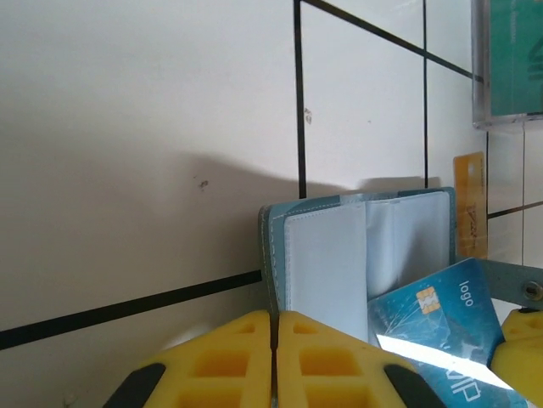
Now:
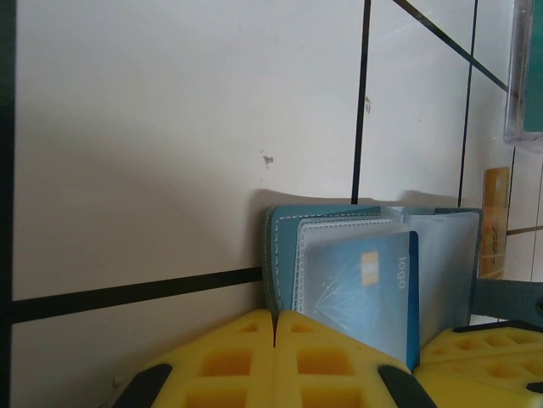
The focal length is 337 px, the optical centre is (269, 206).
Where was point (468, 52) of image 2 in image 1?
[421, 47]
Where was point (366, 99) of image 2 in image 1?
[306, 111]
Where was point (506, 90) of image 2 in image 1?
[470, 77]
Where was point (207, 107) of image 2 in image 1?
[132, 145]
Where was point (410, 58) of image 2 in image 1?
[352, 63]
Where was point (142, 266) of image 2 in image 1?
[83, 296]
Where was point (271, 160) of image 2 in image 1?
[205, 183]
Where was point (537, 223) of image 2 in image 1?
[524, 202]
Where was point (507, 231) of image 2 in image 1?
[488, 214]
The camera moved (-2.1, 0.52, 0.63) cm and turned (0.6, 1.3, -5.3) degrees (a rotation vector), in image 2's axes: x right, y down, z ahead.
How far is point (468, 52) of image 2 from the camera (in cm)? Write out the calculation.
Same point in image 1: (421, 47)
Lens distortion: small
Corrected for the turn = (421, 47) rotated by (-0.6, -1.3, 5.3) degrees = (425, 67)
Shift in x = 425 - 468 = -43 px
Pixels from centre = 425 - 269 = 156 px
Depth = (focal length × move right - pixels from centre × move ahead) / shift = (337 × (-2.1) - 156 × 0.63) / (-43) = (-707.7 - 98.28) / (-43) = -805.98 / (-43) = 18.7 cm
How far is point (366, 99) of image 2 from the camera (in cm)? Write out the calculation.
Same point in image 1: (306, 111)
Lens distortion: small
Corrected for the turn = (306, 111) rotated by (-0.6, -1.3, 5.3) degrees = (307, 118)
Shift in x = 307 - 366 = -59 px
Pixels from centre = 307 - 269 = 38 px
Depth = (focal length × move right - pixels from centre × move ahead) / shift = (337 × (-2.1) - 38 × 0.63) / (-59) = (-707.7 - 23.94) / (-59) = -731.64 / (-59) = 12.4 cm
